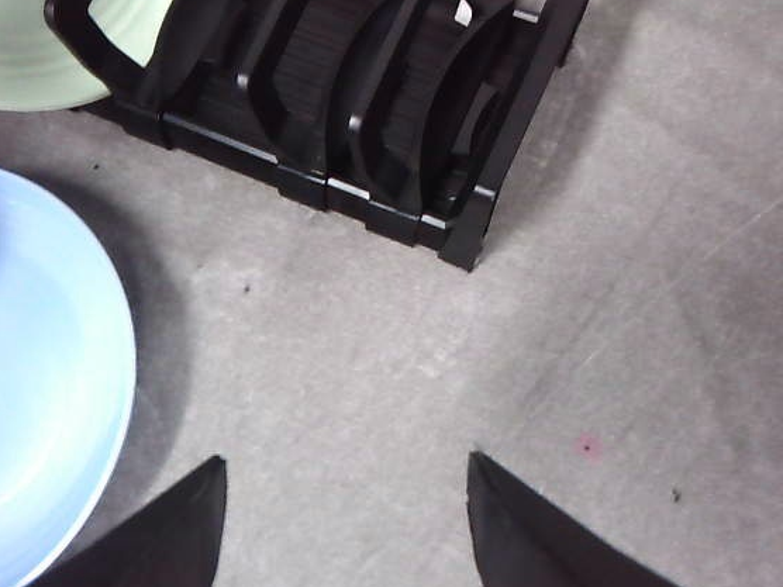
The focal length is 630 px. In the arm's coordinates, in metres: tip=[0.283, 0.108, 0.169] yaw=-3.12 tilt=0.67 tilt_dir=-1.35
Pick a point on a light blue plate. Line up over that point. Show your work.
Light blue plate: at (9, 324)
Where the gripper would land: (396, 493)
Offset right in the picture ≈ -0.173 m
Offset up in the picture ≈ 0.073 m
Picture right, in the arm's axes = (cos(yaw), sin(yaw)) = (cos(-3.12), sin(-3.12)) = (-1.000, -0.022)
Picture up, in the arm's axes = (-sin(yaw), cos(yaw)) = (0.022, -1.000)
Move = offset right × picture right + offset up × picture up = -0.173 × (-1.000, -0.022) + 0.073 × (0.022, -1.000) = (0.175, -0.069) m
Target = tip + move = (0.283, 0.108) + (0.175, -0.069) = (0.458, 0.039) m
Distance to move = √(0.175² + (-0.069)²) = 0.188 m
Lined up before the move (within 0.02 m)? 0.188 ≥ 0.02, so no
